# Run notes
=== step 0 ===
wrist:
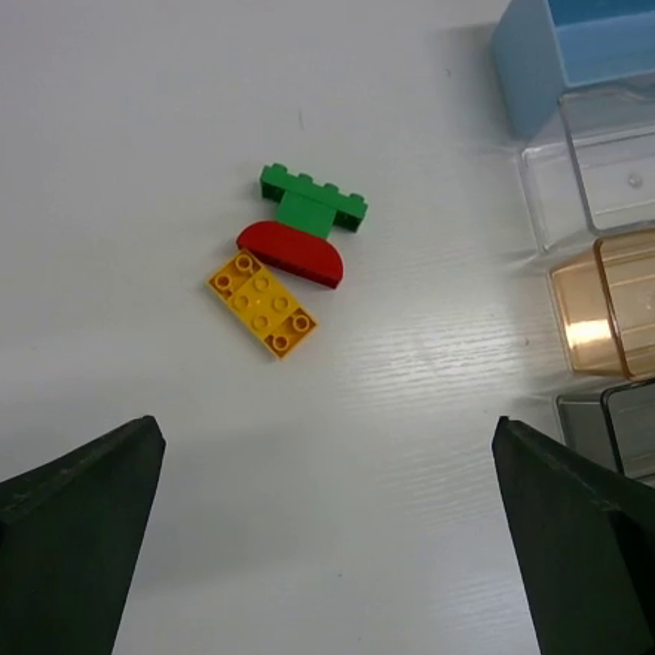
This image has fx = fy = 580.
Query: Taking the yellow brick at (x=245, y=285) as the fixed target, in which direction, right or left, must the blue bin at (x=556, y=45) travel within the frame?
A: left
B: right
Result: A
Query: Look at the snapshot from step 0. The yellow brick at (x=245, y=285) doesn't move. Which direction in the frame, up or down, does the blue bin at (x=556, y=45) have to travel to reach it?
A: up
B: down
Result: B
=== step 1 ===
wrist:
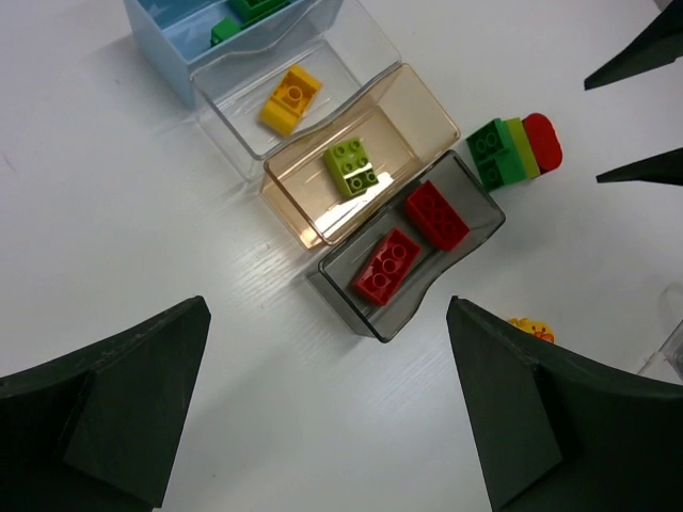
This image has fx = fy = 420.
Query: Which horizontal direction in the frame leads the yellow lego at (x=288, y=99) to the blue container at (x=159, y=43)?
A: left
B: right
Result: A
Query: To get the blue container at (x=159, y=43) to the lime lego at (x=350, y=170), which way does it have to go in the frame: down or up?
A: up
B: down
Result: B
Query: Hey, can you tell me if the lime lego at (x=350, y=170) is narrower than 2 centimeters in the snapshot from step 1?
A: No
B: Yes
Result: A
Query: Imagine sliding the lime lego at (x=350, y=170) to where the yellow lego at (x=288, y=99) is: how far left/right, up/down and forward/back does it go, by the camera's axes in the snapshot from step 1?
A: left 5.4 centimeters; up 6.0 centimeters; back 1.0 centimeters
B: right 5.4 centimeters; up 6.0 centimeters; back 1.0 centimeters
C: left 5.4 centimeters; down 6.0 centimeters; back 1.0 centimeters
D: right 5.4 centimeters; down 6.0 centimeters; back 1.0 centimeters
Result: A
